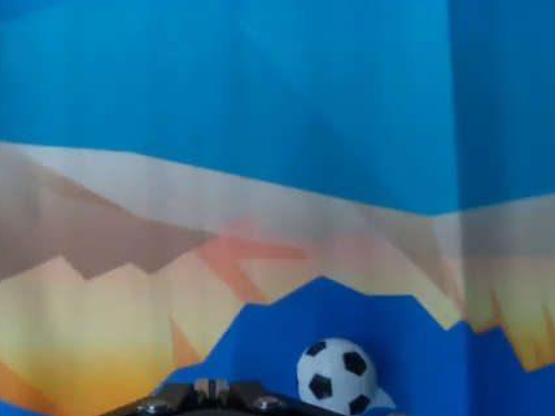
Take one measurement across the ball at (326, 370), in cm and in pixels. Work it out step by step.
Physical size ≈ 3.4 cm
Opposite edges: (299, 362), (377, 387)
Size in the image = √((377 - 299)² + (387 - 362)²) = 82 px
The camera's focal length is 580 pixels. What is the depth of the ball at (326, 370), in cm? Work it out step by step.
Distance from the camera = focal length · physical size / size in the image = 580 · 3.4 / 82 = 24.0 cm
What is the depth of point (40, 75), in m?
0.291
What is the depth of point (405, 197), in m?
0.282
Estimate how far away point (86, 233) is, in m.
0.286
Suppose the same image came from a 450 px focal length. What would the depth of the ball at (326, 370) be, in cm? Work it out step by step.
Distance from the camera = focal length · physical size / size in the image = 450 · 3.4 / 82 = 18.7 cm
